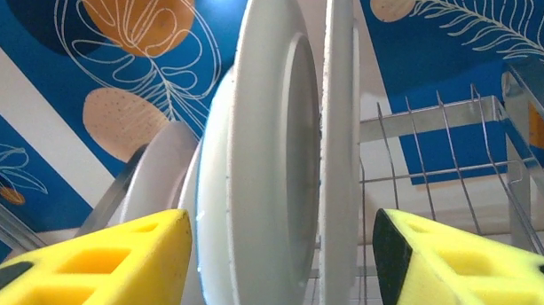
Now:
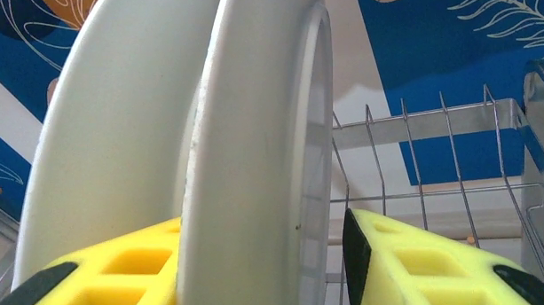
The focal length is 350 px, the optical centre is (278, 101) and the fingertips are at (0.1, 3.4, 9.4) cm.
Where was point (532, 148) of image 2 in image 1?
[512, 136]
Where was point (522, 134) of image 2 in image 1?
[503, 125]
